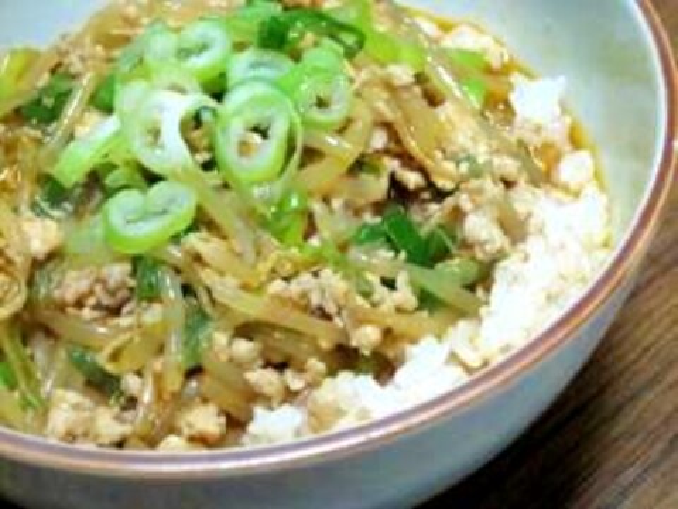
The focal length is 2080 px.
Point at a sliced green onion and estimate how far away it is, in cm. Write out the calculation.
Position in the image: (253, 133)
Opposite edges: (245, 185), (262, 81)
Size in the image = √((262 - 245)² + (185 - 81)²) = 105 px
Physical size ≈ 1.6 cm
Distance = focal length · physical size / size in the image = 2080 · 1.6 / 105 = 31.7 cm
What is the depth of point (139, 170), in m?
0.316
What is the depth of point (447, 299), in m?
0.311
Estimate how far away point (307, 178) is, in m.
0.315
